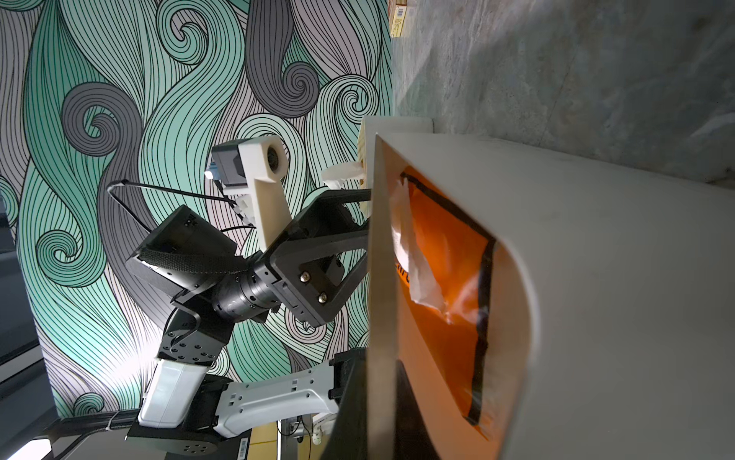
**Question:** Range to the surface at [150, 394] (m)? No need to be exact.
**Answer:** ~0.34 m

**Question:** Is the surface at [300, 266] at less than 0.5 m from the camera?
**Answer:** yes

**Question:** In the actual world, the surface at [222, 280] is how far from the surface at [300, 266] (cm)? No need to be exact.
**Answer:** ~12 cm

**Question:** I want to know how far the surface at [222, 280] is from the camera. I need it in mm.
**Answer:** ~265 mm

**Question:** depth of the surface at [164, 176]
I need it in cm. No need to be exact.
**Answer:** ~66 cm

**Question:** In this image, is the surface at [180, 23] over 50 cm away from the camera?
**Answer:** yes

